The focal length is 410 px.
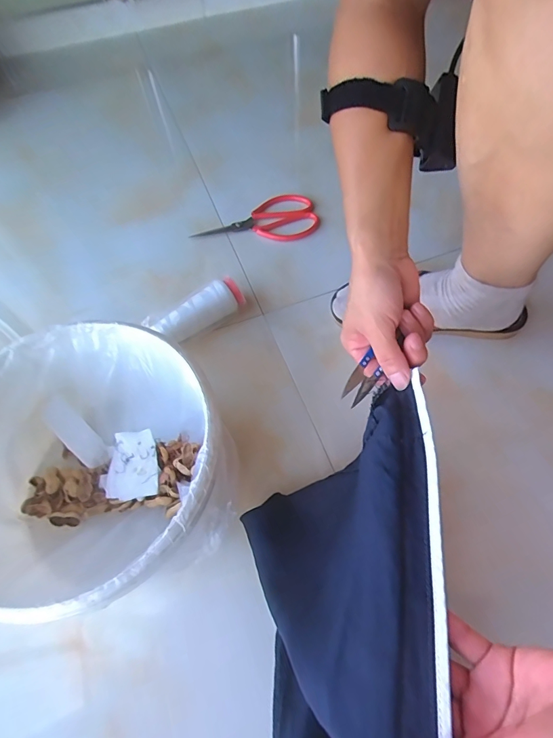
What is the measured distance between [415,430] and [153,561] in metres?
0.208

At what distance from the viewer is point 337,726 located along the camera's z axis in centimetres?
23.2

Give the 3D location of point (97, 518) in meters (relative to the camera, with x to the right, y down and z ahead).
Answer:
(-0.171, 0.143, 0.390)

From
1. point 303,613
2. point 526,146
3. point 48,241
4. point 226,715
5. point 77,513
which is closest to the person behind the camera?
point 526,146

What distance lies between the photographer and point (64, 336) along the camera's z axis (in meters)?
0.377

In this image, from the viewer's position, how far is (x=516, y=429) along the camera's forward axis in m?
0.457

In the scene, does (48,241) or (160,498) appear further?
(48,241)

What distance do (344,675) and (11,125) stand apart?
0.913m

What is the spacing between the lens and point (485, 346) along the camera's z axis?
49.8 centimetres

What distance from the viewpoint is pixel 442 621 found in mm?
235

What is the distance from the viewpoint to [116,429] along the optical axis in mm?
444

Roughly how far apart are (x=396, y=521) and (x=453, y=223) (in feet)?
1.642

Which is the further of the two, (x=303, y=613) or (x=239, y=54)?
(x=239, y=54)

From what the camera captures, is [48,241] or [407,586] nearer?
[407,586]

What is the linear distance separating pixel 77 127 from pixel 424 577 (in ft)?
3.018

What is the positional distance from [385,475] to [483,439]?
9.27 inches

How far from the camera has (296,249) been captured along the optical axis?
1.950ft

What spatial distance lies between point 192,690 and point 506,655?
265 mm

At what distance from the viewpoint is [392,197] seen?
328 mm

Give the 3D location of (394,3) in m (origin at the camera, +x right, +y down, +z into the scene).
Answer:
(0.084, -0.260, 0.290)

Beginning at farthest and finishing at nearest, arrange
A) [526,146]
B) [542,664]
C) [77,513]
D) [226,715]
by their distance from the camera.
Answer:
[77,513] > [226,715] > [526,146] > [542,664]

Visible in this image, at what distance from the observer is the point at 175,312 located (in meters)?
0.501

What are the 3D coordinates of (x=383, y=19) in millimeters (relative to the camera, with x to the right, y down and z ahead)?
(77, -251, 292)
